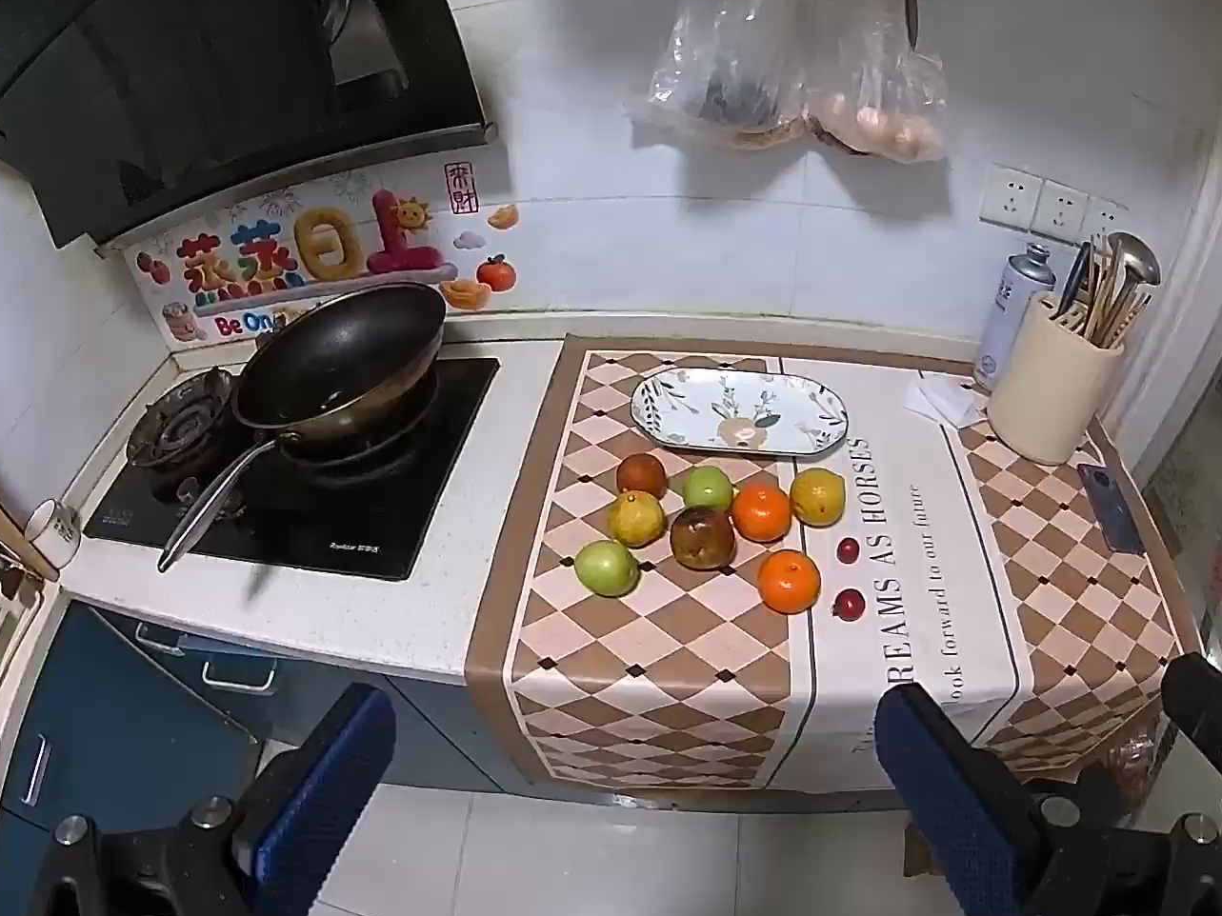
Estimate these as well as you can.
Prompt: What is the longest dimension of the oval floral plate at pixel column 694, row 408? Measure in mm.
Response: 285 mm

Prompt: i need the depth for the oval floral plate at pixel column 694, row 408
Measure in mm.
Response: 763 mm

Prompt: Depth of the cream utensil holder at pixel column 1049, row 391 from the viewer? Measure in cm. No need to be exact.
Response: 61 cm

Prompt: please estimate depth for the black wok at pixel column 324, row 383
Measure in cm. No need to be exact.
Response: 76 cm

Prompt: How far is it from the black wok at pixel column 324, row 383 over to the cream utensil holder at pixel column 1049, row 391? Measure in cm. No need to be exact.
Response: 101 cm

